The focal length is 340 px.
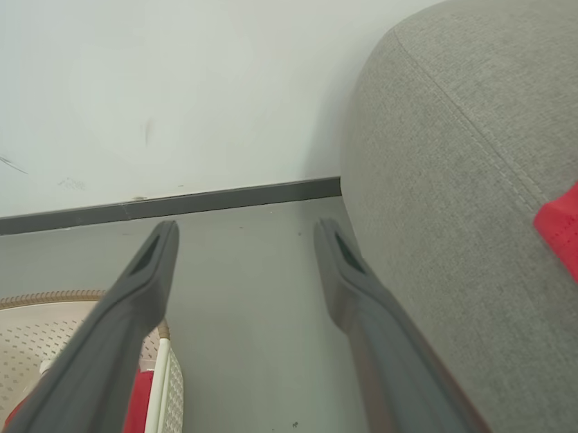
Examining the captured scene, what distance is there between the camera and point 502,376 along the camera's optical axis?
183 millimetres

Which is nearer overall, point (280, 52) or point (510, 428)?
point (510, 428)

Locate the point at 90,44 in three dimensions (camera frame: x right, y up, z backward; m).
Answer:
(-0.240, 0.212, -0.381)

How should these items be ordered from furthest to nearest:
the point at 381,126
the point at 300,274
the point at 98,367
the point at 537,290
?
the point at 300,274 → the point at 381,126 → the point at 537,290 → the point at 98,367

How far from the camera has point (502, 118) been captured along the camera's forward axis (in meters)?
0.218

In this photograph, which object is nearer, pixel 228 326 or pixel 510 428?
pixel 510 428

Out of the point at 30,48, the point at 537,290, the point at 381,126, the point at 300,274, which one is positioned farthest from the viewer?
the point at 300,274

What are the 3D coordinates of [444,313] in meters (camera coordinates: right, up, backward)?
(0.095, -0.060, -0.229)

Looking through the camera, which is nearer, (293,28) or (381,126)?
(381,126)

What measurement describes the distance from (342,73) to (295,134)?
0.106 m

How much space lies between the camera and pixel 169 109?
463 mm

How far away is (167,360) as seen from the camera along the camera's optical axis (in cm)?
29.2

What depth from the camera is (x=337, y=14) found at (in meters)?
0.405

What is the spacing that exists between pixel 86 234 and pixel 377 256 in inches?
20.99

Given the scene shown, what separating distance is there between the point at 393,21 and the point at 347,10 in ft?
0.189

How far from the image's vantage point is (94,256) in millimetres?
565

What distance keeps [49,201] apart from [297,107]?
471 millimetres

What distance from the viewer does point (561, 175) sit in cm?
18.3

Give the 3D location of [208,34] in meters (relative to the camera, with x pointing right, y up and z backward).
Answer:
(-0.095, 0.218, -0.398)

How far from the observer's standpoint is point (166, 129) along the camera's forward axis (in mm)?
485

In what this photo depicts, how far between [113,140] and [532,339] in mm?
520

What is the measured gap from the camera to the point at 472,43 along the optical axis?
10.52 inches

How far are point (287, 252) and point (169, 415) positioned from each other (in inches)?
12.41
